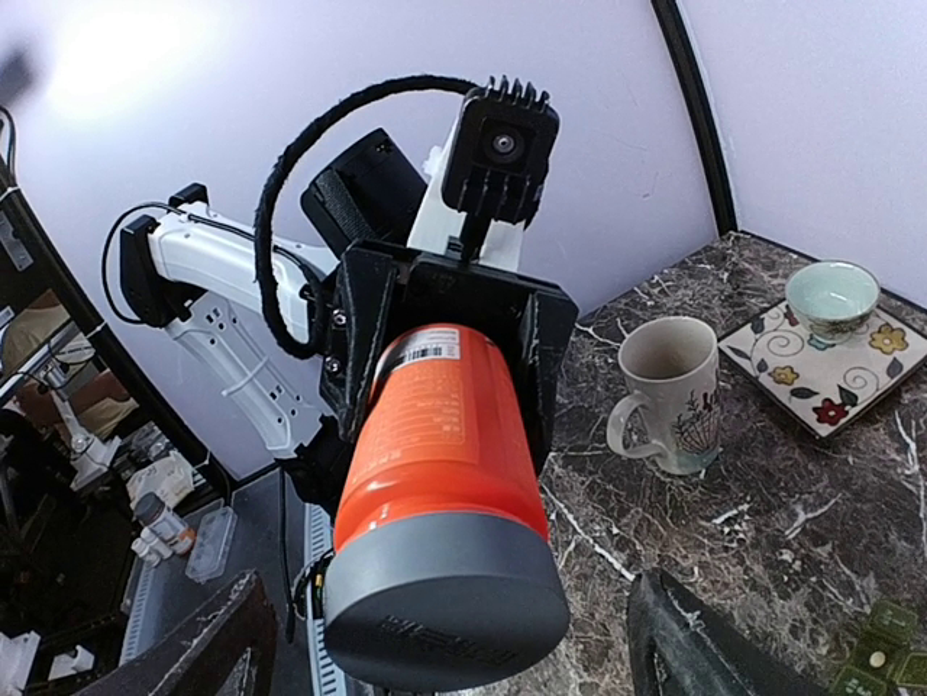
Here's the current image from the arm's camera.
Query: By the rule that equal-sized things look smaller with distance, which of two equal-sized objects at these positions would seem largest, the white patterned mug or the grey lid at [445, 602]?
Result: the grey lid
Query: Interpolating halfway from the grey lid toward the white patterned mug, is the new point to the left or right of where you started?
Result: right
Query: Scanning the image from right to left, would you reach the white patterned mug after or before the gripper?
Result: before
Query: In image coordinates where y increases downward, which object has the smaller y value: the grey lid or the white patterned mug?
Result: the white patterned mug
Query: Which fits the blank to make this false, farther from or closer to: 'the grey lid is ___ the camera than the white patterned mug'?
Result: farther from
